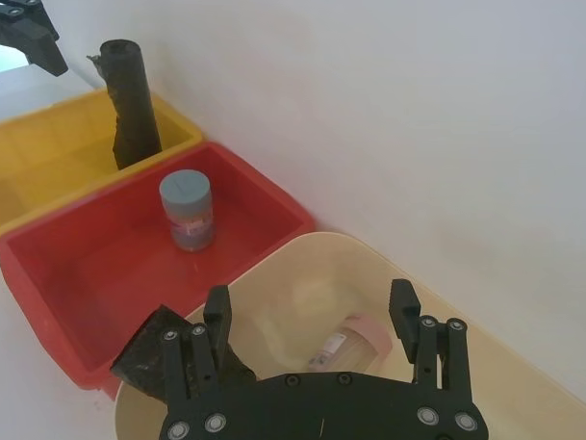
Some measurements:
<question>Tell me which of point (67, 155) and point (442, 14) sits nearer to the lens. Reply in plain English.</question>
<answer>I'd say point (442, 14).</answer>
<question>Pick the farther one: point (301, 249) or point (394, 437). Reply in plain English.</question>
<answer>Point (301, 249) is the more distant one.</answer>
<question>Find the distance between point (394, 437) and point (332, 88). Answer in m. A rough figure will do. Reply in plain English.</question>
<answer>Around 0.26 m, point to point.</answer>
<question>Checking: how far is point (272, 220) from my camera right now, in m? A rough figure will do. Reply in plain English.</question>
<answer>It's about 0.42 m away.</answer>
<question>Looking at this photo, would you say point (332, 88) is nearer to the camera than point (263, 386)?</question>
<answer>No</answer>
